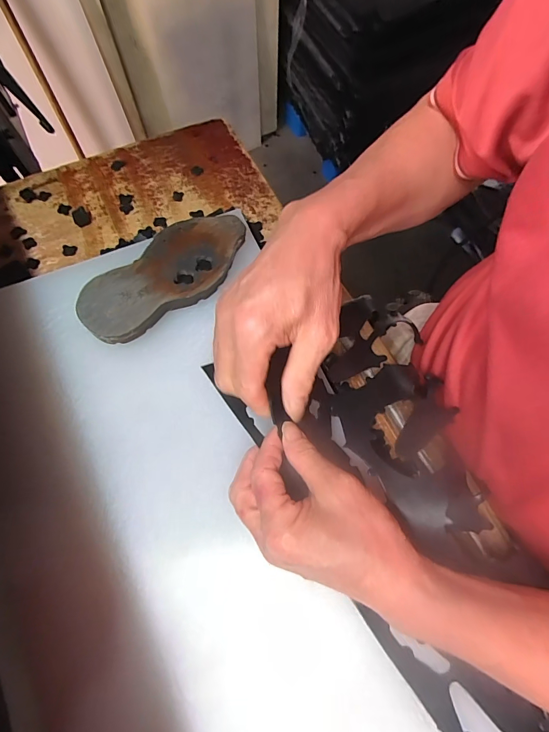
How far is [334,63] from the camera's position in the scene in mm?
1170

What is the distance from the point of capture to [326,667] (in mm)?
269

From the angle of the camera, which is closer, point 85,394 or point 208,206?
point 85,394

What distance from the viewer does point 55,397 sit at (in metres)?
0.334

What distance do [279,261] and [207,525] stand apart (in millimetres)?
215

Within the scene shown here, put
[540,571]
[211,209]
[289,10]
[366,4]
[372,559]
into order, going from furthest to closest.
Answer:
[289,10] > [366,4] > [211,209] > [540,571] > [372,559]

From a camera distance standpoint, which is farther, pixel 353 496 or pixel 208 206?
pixel 208 206

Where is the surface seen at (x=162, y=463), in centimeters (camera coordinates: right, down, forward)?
(-9.8, 8.5, 32.1)

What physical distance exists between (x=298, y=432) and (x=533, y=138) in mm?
255

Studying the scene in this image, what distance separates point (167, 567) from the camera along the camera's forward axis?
288mm

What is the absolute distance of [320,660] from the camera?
27.1 centimetres

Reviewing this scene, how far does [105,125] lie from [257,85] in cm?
62.7

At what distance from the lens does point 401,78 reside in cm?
121.9

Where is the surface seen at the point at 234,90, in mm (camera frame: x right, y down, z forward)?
(-160, -1108, 1483)

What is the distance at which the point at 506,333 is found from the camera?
0.242 meters

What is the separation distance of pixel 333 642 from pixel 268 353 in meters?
0.223

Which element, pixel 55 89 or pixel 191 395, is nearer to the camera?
pixel 191 395

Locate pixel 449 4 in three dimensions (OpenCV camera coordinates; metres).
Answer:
(0.507, -1.048, 1.070)

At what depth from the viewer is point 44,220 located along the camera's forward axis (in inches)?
17.05

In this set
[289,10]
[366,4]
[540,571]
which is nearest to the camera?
[540,571]

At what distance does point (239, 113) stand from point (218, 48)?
247 millimetres

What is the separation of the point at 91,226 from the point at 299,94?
137.6cm

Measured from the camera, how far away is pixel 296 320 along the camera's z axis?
23.6 cm
